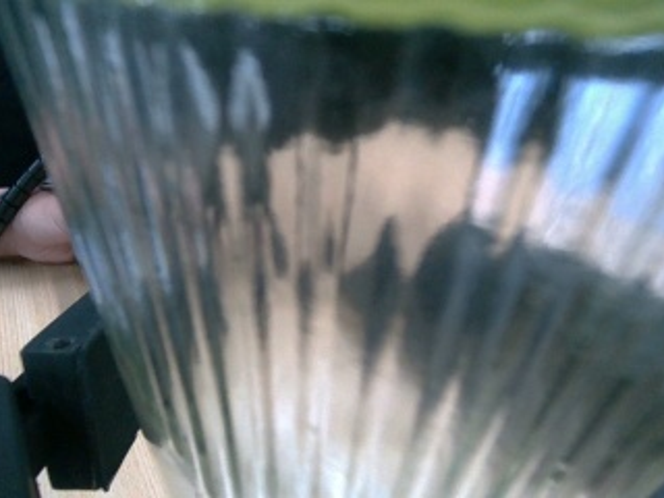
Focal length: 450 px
which is deeper the spot at (7, 154) or the spot at (34, 299)
Answer in JSON.
Answer: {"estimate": "spot at (7, 154)"}
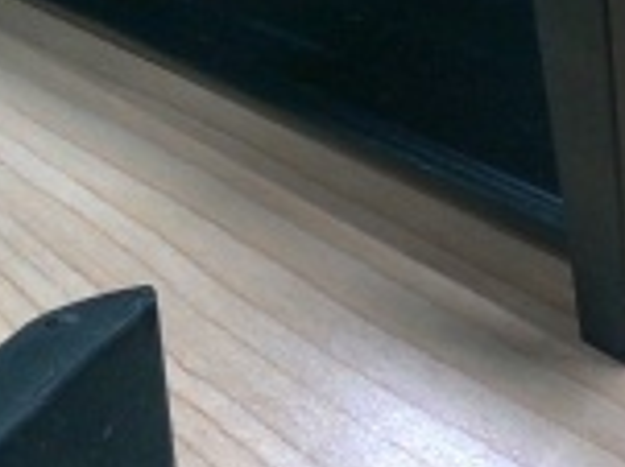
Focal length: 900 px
which is deeper the spot at (523, 14) or the spot at (31, 2)
Answer in JSON.
Answer: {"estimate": "spot at (31, 2)"}
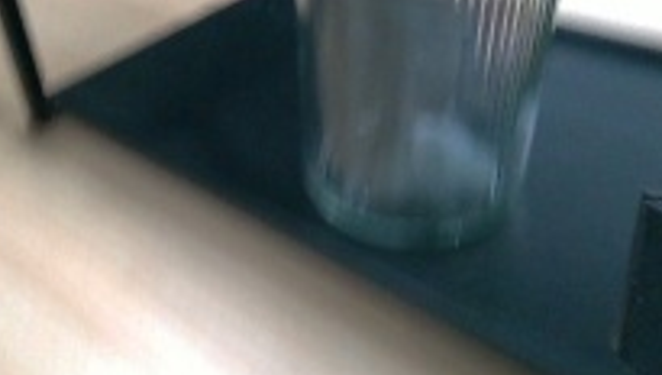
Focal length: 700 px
which is deeper the spot at (198, 75) or the spot at (17, 344)
Answer in JSON.
Answer: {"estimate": "spot at (198, 75)"}
